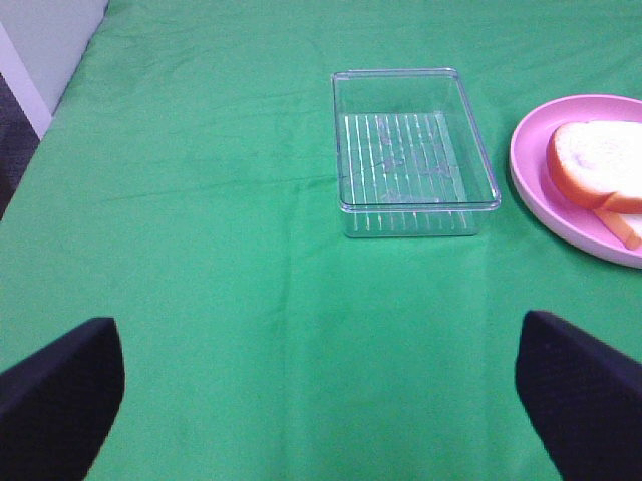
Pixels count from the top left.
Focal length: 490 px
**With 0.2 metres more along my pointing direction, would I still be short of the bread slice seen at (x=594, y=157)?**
Yes

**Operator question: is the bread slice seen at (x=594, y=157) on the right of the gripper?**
Yes

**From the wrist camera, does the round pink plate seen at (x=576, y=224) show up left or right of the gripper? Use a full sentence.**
Measured against the claw, the round pink plate seen at (x=576, y=224) lies right.

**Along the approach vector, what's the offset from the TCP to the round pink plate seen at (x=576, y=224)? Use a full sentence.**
The forward distance from the fingertips along the approach axis to the round pink plate seen at (x=576, y=224) is 310 millimetres.

